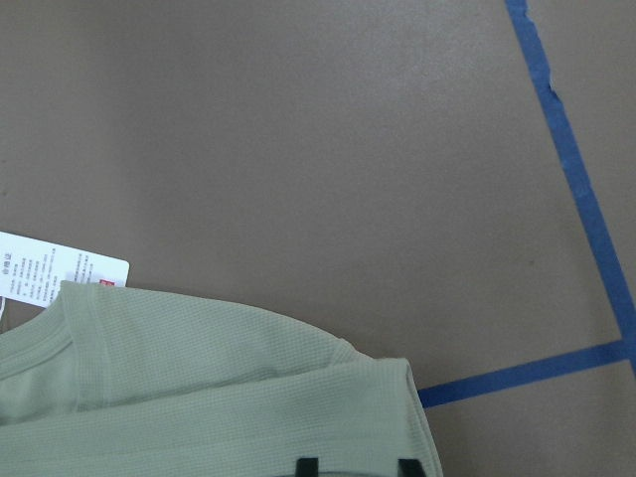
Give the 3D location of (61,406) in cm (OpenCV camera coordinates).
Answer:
(-15.5, 10.2, 27.5)

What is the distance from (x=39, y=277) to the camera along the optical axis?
285 mm

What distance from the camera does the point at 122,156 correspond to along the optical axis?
277 millimetres

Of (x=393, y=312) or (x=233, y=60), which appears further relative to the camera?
(x=233, y=60)

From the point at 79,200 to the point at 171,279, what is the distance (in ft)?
0.258

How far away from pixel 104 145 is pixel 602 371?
0.986 ft

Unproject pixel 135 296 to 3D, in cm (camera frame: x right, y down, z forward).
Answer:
(-10.6, 3.5, 26.6)

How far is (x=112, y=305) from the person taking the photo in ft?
0.878

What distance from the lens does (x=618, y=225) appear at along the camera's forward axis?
0.226 m

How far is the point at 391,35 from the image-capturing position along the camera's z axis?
25.1 cm

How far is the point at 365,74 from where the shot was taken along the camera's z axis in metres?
0.252

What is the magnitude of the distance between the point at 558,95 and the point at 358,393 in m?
0.182

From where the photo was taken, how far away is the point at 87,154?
0.282 m

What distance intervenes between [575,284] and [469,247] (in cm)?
5.4

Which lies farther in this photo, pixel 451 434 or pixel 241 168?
pixel 241 168

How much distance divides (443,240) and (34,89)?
0.883ft

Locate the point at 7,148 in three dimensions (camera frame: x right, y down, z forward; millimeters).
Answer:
(-200, -57, 293)

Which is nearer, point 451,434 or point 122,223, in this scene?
point 451,434

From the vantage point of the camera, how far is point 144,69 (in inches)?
10.88

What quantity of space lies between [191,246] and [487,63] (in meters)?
0.191

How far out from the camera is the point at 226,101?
26.5 cm
